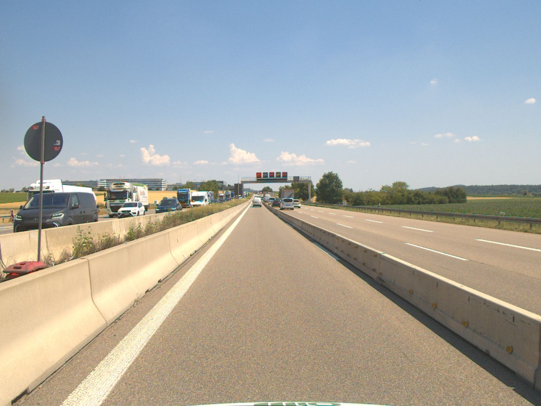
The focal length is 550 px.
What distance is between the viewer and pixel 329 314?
7492 mm

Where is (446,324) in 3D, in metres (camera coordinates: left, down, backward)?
(-2.23, 1.46, -6.93)

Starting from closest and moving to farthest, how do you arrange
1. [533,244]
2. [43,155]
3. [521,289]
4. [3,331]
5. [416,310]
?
[3,331]
[416,310]
[521,289]
[43,155]
[533,244]

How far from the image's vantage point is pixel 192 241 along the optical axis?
16.2m

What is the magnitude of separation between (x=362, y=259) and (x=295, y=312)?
534 cm

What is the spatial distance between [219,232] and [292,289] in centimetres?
1594

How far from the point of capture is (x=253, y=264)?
13.1 m

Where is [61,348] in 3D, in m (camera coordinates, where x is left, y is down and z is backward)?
(1.90, 1.27, -4.97)

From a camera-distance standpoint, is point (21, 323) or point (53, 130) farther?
point (53, 130)

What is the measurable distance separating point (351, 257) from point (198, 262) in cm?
382

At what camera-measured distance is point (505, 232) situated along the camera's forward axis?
28270 millimetres

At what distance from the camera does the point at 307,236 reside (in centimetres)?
2345

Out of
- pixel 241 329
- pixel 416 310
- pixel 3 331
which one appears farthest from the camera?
pixel 416 310

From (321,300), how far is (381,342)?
2.42m

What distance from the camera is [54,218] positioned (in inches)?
789

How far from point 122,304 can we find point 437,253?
11.5m

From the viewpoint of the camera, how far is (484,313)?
5866 millimetres

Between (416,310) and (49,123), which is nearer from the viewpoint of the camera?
(416,310)

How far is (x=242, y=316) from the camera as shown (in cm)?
716

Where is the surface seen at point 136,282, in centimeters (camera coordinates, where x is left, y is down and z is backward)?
(207, 116, -843)

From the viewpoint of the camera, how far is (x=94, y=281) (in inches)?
257

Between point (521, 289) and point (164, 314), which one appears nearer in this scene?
point (164, 314)

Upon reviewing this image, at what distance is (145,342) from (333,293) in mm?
4011
